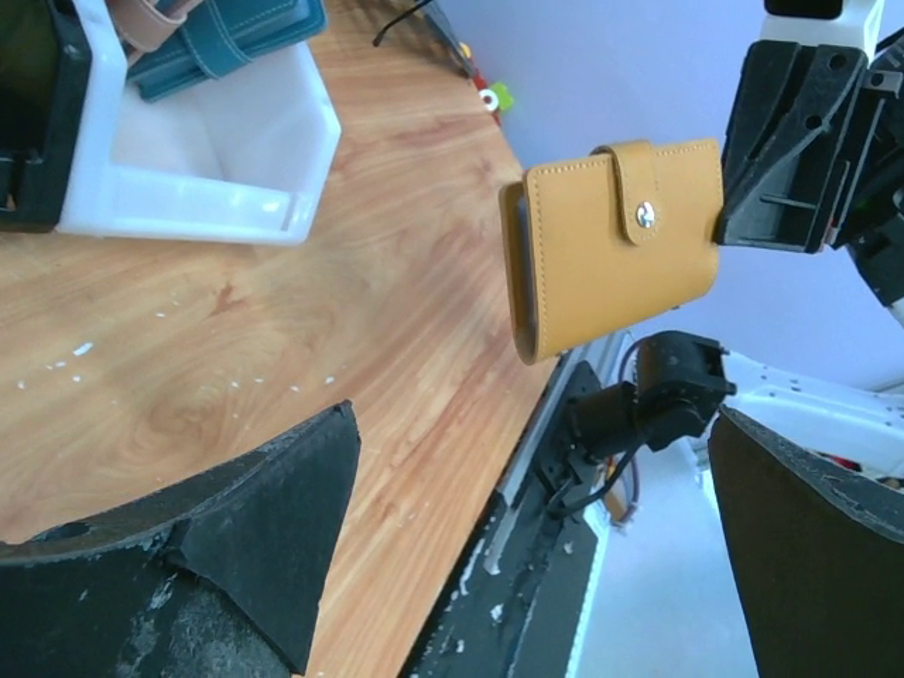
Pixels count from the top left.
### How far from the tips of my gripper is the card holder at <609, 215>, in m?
Around 0.119 meters to the card holder at <609, 215>.

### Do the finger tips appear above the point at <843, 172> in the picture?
No.

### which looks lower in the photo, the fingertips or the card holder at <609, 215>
In the photo, the fingertips appear lower than the card holder at <609, 215>.

